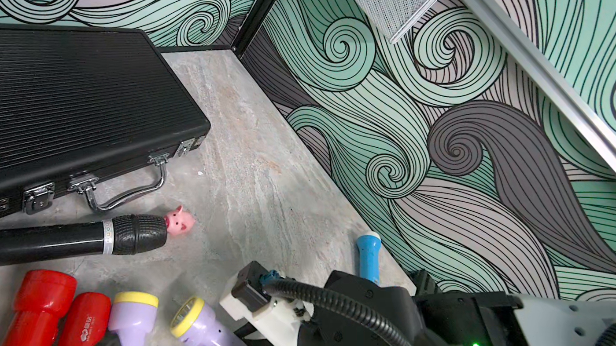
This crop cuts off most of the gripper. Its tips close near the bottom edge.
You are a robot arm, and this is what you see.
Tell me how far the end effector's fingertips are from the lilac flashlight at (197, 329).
9.8 inches
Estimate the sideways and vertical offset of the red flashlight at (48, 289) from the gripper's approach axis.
7.9 inches left; 4.9 inches down
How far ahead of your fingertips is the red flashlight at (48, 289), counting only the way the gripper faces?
5.3 inches
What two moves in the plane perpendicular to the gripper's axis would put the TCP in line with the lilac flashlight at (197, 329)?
2.9 inches left; 7.4 inches down
